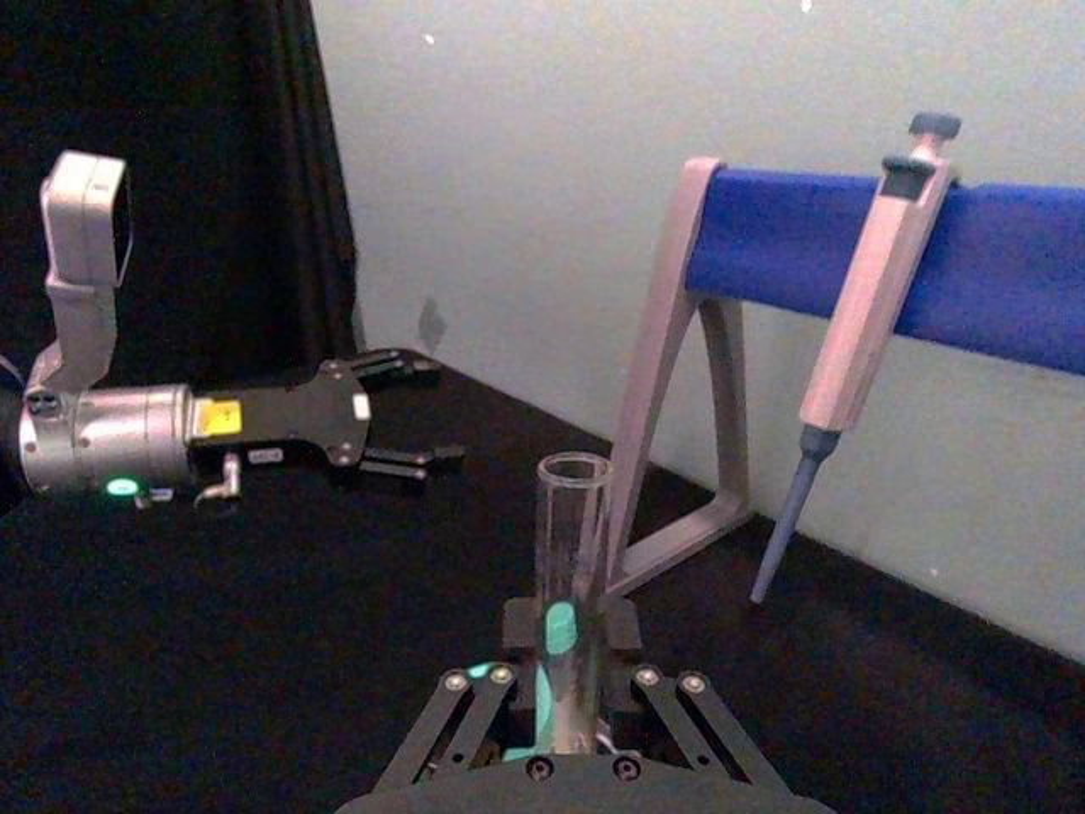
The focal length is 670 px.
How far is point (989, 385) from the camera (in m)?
0.388
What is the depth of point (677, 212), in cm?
38.3
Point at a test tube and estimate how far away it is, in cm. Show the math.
Location: (567, 470)
Opposite edges: (537, 601), (603, 604)
Apparent size = √((603 − 537)² + (604 − 601)²) = 66 px
True size ≈ 1.4 cm
Distance = focal length × true size / apparent size = 670 × 1.4 / 66 = 14.2 cm
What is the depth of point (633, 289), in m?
0.588
